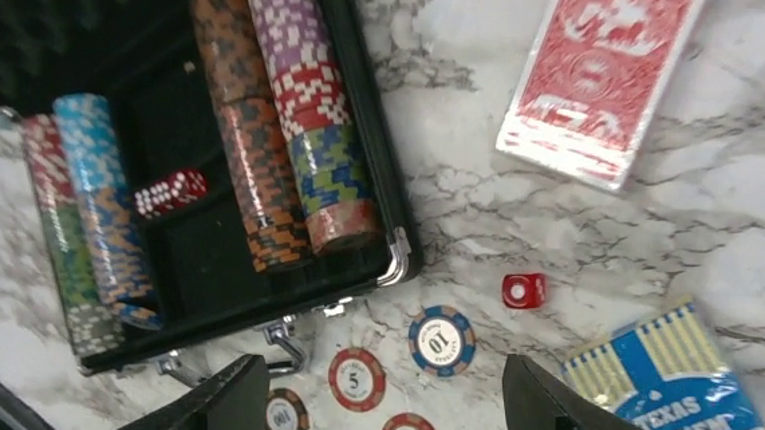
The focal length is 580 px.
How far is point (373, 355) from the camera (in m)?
0.350
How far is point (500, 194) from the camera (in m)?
0.304
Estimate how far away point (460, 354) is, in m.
0.321
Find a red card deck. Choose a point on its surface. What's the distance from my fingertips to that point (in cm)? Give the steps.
Where the fingertips would meet: pixel (387, 366), depth ≈ 14.9 cm
Red card deck: pixel (619, 20), depth ≈ 25.2 cm
Ahead = object depth - fingertip depth = 25.2 - 14.9 = 10.3 cm
Right of the fingertips ≈ 9.8 cm
Down from the fingertips ≈ -13.8 cm
Distance = √(ahead² + right² + down²) = √(10.3² + 9.8² + (-13.8)²) = 19.8 cm
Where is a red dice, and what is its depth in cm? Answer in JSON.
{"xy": [524, 285], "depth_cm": 28.6}
